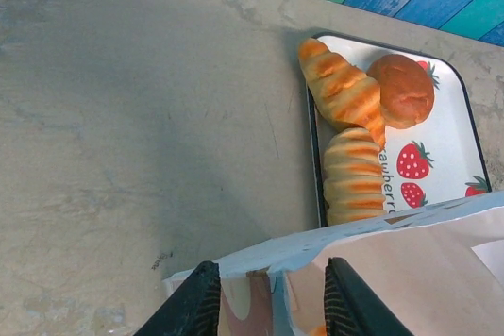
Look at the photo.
1. Left or right of the gripper: the round brown bun?
right
2. Would the round brown bun remain out ahead of the end effector after it moves 600 millimetres forward?
no
